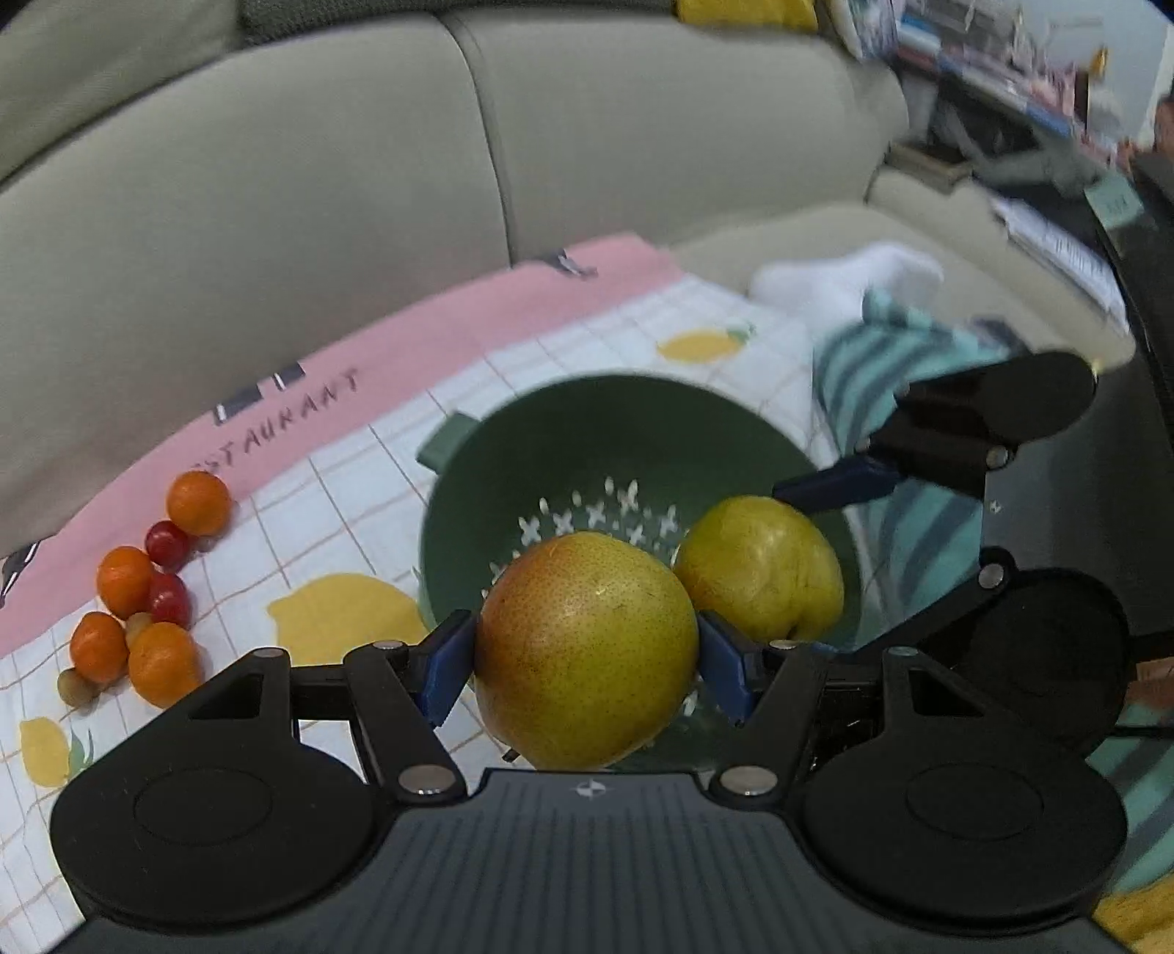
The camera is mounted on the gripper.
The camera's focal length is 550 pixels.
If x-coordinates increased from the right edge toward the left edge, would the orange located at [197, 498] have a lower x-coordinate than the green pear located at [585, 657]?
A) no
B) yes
A)
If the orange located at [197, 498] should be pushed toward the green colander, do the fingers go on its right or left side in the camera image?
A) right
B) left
B)
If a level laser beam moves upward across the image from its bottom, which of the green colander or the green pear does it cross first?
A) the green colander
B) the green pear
B)
